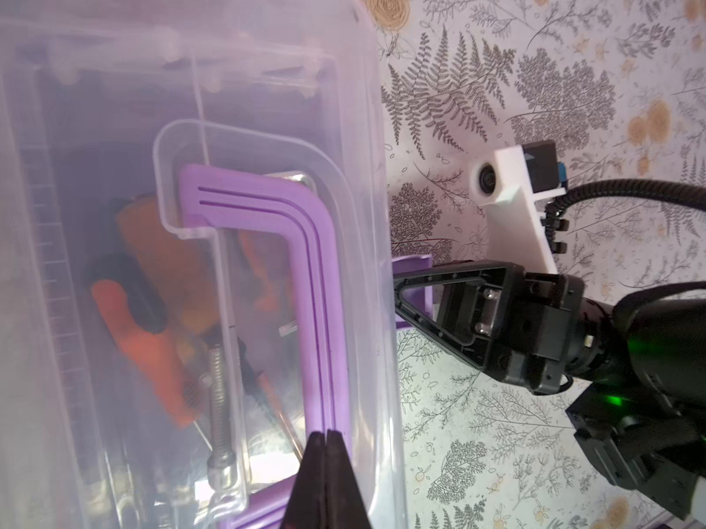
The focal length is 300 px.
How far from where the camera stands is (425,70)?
0.899 ft

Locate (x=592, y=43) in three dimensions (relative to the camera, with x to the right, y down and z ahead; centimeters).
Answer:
(25.2, -21.9, 35.1)

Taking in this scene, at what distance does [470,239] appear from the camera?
0.975 ft

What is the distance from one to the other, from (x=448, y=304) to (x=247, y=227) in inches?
6.02

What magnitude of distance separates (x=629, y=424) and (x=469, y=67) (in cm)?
29.5

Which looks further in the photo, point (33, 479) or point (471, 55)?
point (471, 55)

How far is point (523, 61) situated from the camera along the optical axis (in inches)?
12.46

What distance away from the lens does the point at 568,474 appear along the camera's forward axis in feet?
1.180

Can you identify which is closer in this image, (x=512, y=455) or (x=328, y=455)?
(x=328, y=455)

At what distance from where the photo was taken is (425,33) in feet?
0.896

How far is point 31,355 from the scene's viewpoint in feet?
0.551

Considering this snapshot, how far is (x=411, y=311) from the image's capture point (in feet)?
0.655

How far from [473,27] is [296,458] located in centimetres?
37.4

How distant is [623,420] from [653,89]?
0.376 meters

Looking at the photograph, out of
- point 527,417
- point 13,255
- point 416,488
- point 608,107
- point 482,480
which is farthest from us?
point 608,107

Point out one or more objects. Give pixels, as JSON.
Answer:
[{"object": "purple u-shaped handle", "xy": [313, 274]}, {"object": "threaded metal bolt", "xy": [218, 402]}, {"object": "clear lid", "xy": [52, 183]}]

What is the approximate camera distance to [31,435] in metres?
0.168

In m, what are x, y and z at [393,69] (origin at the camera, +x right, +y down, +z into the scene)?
(0.033, -0.154, 0.262)
